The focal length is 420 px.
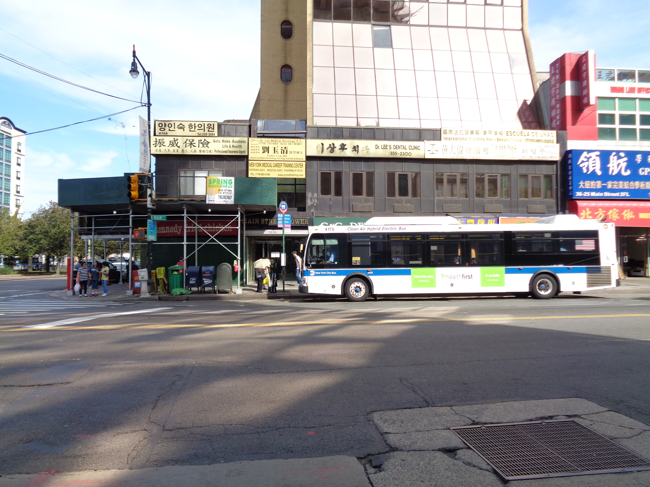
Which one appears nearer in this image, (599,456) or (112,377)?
(599,456)

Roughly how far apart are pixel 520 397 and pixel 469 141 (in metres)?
23.4

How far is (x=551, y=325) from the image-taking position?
962cm

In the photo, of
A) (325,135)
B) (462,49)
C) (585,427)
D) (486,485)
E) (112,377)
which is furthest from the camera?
(462,49)

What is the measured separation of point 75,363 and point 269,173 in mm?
19187

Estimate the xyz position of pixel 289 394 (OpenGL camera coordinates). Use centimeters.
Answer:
(-42, -183, -511)

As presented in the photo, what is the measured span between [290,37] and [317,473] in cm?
3521

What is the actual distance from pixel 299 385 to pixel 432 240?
1217 centimetres

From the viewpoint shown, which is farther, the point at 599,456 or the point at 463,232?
the point at 463,232

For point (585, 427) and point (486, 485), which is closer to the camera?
point (486, 485)

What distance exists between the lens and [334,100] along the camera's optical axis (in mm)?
27250

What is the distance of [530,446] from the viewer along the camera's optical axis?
369 centimetres

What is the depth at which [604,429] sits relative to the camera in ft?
13.2

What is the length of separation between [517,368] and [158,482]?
5030 millimetres

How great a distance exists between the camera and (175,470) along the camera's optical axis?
3.36 m

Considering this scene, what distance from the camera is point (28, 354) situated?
7.27 meters

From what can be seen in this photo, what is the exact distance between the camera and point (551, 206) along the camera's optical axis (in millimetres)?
26281

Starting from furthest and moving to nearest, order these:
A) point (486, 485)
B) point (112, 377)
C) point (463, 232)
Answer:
point (463, 232) > point (112, 377) > point (486, 485)

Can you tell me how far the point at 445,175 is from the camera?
26.0 m

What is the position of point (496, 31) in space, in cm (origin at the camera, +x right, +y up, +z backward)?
(1243, 1536, -3062)

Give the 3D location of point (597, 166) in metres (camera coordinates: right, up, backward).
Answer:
(16.46, 4.68, -25.59)

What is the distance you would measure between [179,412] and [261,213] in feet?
66.9

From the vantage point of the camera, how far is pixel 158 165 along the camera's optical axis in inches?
976
